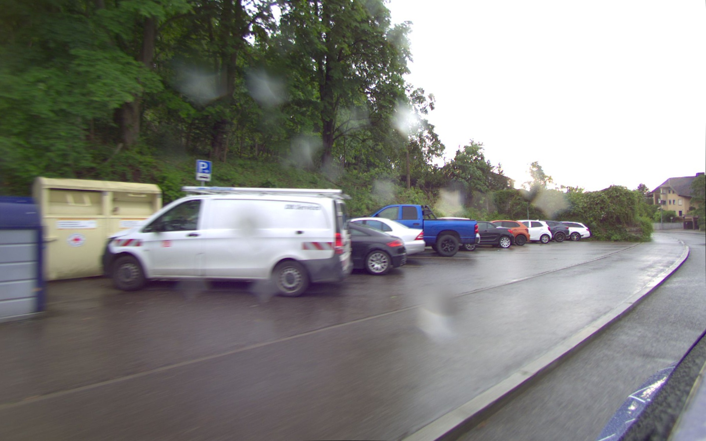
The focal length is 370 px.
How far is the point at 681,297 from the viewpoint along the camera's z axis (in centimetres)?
716

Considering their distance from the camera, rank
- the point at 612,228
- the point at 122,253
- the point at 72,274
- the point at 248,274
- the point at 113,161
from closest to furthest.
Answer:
1. the point at 248,274
2. the point at 122,253
3. the point at 72,274
4. the point at 113,161
5. the point at 612,228

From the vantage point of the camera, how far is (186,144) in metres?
22.9

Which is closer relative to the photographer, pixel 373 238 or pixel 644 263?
pixel 373 238

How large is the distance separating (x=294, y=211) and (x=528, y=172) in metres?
32.0

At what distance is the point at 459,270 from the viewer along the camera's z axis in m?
10.1

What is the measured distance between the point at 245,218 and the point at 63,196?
180 inches

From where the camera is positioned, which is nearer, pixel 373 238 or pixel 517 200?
pixel 373 238

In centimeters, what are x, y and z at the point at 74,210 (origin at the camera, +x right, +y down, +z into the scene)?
(-618, -13, 822)

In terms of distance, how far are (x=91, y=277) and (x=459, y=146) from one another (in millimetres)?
38882

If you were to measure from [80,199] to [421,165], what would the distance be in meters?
36.6

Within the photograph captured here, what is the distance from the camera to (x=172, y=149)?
19.8 meters

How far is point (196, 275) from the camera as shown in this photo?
6859mm

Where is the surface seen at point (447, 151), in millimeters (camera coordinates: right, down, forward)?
(10901, -6862, 40077)

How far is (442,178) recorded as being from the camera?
3996 cm

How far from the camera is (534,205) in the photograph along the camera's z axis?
32733mm

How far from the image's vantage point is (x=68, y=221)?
7.91m

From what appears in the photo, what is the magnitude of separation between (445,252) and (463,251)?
7.64 feet

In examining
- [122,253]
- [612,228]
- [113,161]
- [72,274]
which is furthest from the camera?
[612,228]

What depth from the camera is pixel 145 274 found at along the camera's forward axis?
699 centimetres

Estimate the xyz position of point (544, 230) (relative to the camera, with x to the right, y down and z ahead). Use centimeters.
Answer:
(1275, 92, 2370)

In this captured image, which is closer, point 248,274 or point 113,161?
point 248,274

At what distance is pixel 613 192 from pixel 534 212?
600cm
